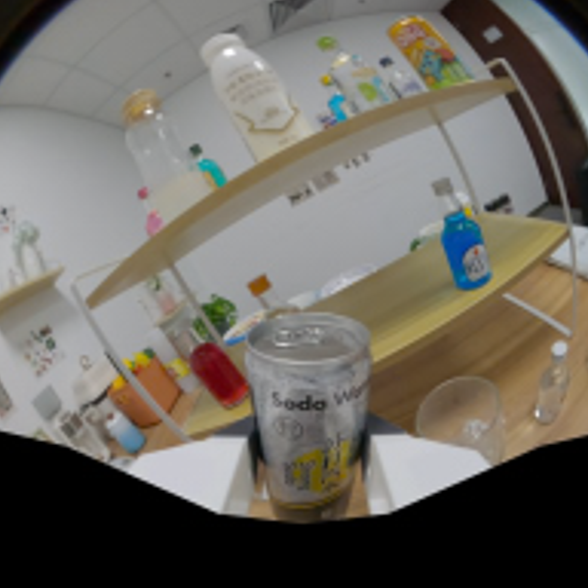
Quick one: depth of point (479, 169)? Answer in a sentence.
The camera is 174.0cm from point (479, 169).
Checking: how far is the silver soda can at (310, 421) from my camera right now? Answer in a sentence.
I'd estimate 9.1cm.
For my depth test, please say which of the red bottle at (215, 372) and the small green plant at (218, 310) is the farther object. Tell me briefly.
Farther: the small green plant
From the camera's point of view, which is nearer: the tan lid at (142, 105) or point (197, 261)? Tell me briefly.
The tan lid at (142, 105).
How far does the camera sit from the two-tier wooden shelf at (414, 111)? Tell me briefly.
About 14.9cm from the camera.
Looking at this photo, would you say point (240, 130) is nearer to the camera than point (491, 117)?
yep
